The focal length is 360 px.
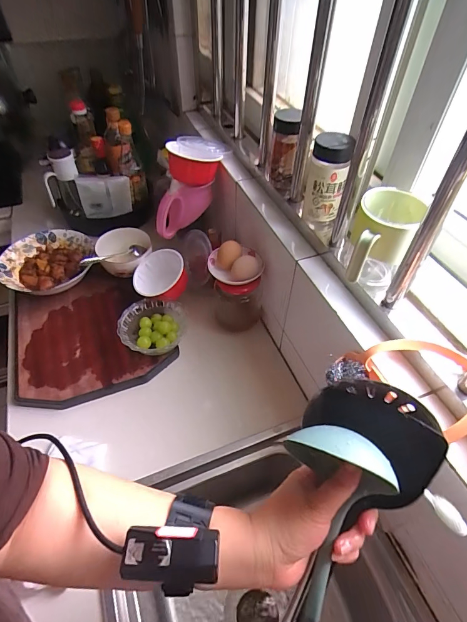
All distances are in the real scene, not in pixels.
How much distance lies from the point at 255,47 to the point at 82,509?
2.943 ft

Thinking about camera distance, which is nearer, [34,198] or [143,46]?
[143,46]

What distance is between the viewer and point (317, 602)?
0.989 feet

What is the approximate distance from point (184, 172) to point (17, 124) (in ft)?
2.19

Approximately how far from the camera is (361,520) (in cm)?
30.8

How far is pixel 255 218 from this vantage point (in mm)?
735

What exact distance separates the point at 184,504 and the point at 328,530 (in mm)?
122

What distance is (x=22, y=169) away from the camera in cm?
111.8

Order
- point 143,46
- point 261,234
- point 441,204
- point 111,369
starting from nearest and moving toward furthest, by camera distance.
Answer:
point 441,204 < point 111,369 < point 261,234 < point 143,46

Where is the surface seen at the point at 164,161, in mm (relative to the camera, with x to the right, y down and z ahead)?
(-173, -378, 903)

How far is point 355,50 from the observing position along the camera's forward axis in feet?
1.67

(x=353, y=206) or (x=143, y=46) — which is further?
(x=143, y=46)

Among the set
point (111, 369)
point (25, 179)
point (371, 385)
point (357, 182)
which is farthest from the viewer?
point (25, 179)

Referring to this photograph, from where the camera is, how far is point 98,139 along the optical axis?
0.89 meters

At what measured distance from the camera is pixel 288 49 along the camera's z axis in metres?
0.61

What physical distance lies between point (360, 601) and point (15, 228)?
4.260ft

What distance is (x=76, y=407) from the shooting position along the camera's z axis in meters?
0.64

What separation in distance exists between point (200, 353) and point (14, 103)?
922 mm

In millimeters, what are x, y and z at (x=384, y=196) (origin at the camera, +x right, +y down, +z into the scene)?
(187, -142, 443)

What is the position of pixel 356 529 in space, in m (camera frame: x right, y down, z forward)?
(0.105, 0.188, 0.307)

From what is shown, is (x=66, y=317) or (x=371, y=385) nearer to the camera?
(x=371, y=385)

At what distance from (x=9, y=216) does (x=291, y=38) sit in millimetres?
864

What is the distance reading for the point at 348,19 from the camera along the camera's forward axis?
0.45 meters
